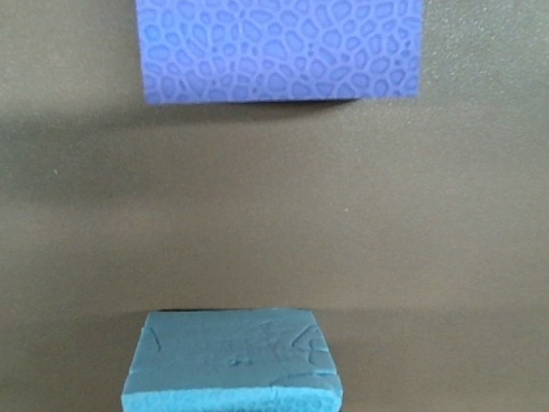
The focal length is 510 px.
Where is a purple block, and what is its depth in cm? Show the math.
Position in the image: (277, 14)
Endpoints: (137, 18), (421, 18)
Size in pixels = 421 - 137 = 284 px
Physical size ~ 5.4 cm
Distance = focal length * physical size / size in pixels = 510 * 5.4 / 284 = 9.7 cm
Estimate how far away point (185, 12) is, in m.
0.094
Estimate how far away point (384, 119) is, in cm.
15.8
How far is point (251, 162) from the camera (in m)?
0.161
